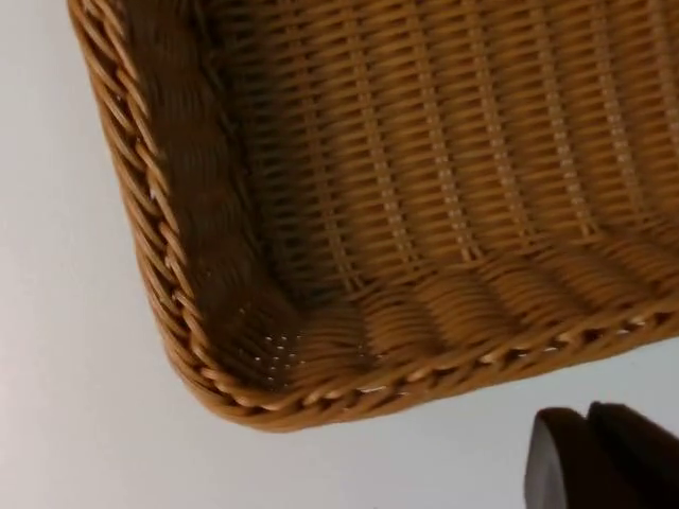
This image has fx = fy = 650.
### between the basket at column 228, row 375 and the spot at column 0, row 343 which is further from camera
the spot at column 0, row 343

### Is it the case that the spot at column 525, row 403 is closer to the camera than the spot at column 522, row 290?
no

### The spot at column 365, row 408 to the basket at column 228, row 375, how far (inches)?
1.7 inches

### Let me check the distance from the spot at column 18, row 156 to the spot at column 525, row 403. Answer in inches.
9.0 inches

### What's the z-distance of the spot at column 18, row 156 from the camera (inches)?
10.3 inches

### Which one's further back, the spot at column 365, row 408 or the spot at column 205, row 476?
the spot at column 205, row 476

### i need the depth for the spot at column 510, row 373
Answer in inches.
8.0 inches

